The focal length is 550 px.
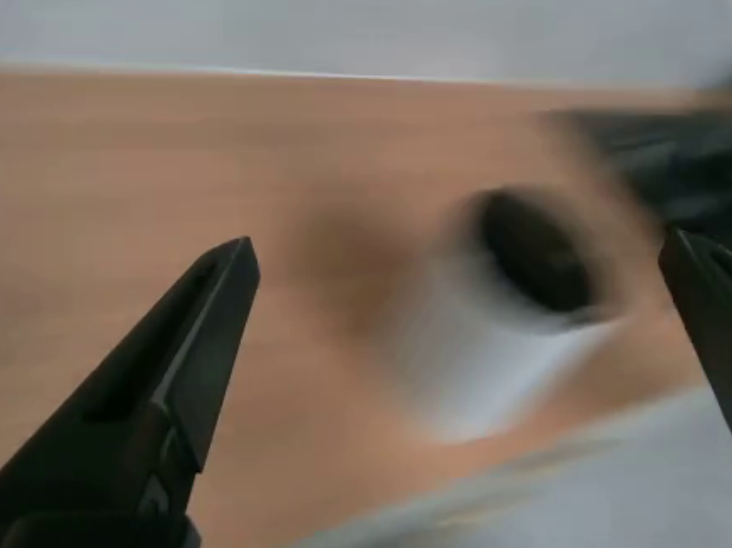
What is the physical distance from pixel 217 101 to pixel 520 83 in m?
0.555

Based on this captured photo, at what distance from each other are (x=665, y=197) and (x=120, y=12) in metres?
0.829

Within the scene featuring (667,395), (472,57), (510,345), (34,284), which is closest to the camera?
(510,345)

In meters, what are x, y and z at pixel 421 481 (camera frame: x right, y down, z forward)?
(0.050, 0.187, 0.486)

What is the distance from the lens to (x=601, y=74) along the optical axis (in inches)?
40.73

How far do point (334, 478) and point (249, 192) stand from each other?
32.9 centimetres

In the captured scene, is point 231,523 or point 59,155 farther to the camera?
point 59,155

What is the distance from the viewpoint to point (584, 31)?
919mm

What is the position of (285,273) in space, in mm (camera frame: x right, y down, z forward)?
(-83, -1, 579)

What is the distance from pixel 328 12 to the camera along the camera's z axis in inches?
28.65

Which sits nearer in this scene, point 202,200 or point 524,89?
point 202,200

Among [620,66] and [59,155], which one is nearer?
[59,155]

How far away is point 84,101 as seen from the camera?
0.644 m

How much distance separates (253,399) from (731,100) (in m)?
1.260

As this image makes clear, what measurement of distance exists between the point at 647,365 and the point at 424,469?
34.0 centimetres

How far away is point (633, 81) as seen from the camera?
1.094 metres

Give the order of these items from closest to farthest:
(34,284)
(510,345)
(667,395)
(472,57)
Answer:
1. (510,345)
2. (34,284)
3. (667,395)
4. (472,57)

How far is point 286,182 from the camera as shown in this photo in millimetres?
656

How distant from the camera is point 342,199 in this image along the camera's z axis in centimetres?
66.4

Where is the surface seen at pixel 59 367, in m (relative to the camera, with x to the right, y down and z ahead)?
(-0.247, 0.076, 0.465)

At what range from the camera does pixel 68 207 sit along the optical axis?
1.822 feet

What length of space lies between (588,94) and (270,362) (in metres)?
0.851

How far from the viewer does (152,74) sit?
703 mm
